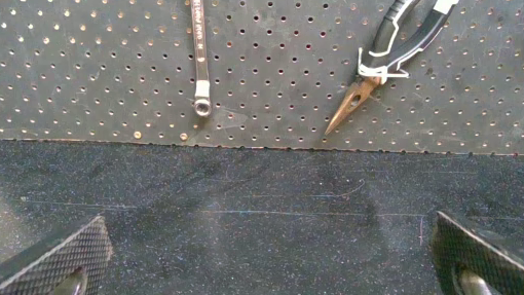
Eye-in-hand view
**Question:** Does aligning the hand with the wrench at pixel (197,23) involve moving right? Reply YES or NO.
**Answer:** NO.

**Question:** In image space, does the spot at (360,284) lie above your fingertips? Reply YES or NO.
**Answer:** NO.

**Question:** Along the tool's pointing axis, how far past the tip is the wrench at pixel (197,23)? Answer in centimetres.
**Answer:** 24.9 centimetres.

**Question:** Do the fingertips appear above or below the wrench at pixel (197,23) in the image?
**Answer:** Below.

